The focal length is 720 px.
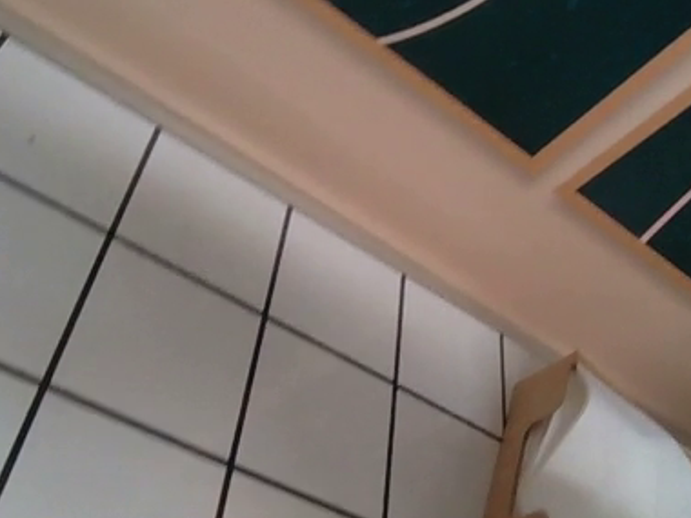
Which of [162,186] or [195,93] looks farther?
[195,93]

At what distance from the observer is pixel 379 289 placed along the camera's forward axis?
1.660 feet

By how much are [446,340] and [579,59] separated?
20.5 centimetres

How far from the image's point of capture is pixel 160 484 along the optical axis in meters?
0.328

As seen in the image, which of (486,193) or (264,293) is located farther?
(486,193)

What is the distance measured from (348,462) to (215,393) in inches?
3.48

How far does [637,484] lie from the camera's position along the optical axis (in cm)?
47.8

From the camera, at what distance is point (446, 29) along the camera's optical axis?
44.3 centimetres

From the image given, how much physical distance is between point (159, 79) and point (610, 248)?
13.58 inches

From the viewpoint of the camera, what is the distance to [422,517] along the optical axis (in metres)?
0.415

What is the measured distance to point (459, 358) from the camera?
0.518 meters

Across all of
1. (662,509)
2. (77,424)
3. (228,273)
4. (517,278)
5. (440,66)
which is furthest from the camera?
(517,278)

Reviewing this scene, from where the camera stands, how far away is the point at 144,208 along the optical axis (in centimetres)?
41.7

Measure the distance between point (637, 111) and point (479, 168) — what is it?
0.343ft

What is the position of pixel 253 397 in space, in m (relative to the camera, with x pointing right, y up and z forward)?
(-0.050, -0.076, 0.389)

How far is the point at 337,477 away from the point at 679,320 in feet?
1.154

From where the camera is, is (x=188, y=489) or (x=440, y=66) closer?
(x=188, y=489)

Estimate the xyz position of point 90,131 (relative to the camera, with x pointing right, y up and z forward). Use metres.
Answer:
(-0.149, 0.073, 0.423)

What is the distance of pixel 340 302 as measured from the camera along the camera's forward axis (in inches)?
18.69

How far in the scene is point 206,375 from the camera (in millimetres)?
379

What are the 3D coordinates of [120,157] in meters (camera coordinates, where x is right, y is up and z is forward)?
(-0.132, 0.059, 0.427)

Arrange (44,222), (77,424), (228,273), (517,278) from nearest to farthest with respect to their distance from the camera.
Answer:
(77,424) → (44,222) → (228,273) → (517,278)

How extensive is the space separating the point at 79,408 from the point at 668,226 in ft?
1.377
